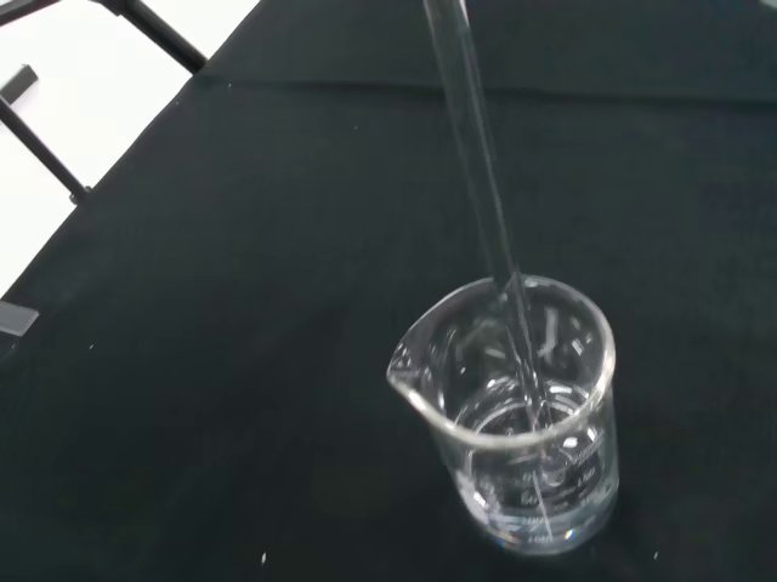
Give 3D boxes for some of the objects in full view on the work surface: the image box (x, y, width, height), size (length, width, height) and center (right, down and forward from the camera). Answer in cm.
- clear glass beaker: [387, 276, 231, 278]; [6.6, 6.4, 9.6]; [4.9, 5.0, 27.3] cm

